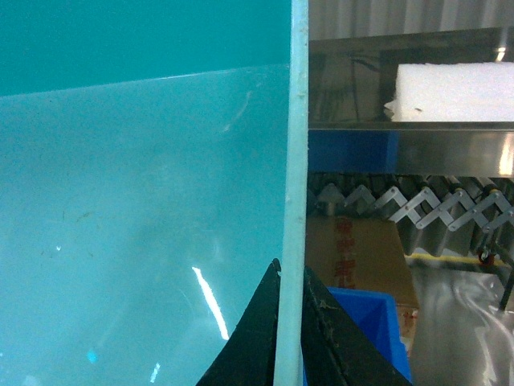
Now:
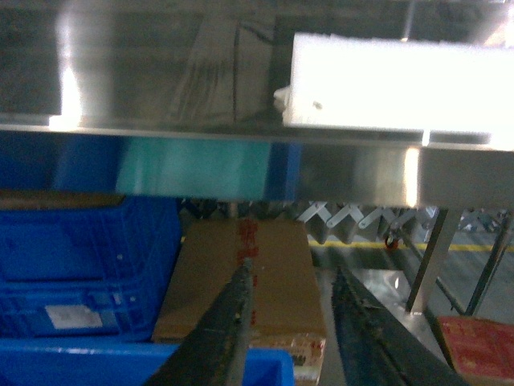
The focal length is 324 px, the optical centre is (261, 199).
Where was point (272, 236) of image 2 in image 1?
[366, 231]
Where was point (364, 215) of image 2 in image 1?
[454, 218]
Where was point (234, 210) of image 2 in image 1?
[331, 209]
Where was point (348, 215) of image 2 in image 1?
[438, 218]
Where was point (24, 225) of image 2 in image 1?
hidden
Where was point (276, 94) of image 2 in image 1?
[386, 105]
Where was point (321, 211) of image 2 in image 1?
[411, 213]
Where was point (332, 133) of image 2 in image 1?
[430, 125]
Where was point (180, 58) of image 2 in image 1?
[314, 85]
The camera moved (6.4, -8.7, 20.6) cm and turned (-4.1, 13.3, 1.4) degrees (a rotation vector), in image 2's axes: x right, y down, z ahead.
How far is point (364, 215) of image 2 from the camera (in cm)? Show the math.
Same point in image 1: (454, 218)
Lens distortion: small
With the camera's turn undone = (454, 218) rotated by (4.1, -13.3, -1.4) degrees = (363, 191)
Shift in y = 191 - 215 = -24 px
Pixels from centre = 191 - 199 = -8 px
Depth = (focal length × move down - pixels from centre × move ahead) / shift = (324 × (-8.7) - (-8) × 20.6) / (-24) = (-2818.8 - (-164.8)) / (-24) = -2654 / (-24) = 110.6 cm
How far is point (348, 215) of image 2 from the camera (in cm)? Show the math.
Same point in image 1: (438, 218)
Lens distortion: small
With the camera's turn undone = (438, 218) rotated by (4.1, -13.3, -1.4) degrees = (350, 191)
Shift in y = 191 - 215 = -24 px
Pixels from centre = 191 - 199 = -8 px
Depth = (focal length × move down - pixels from centre × move ahead) / shift = (324 × (-8.7) - (-8) × 20.6) / (-24) = (-2818.8 - (-164.8)) / (-24) = -2654 / (-24) = 110.6 cm
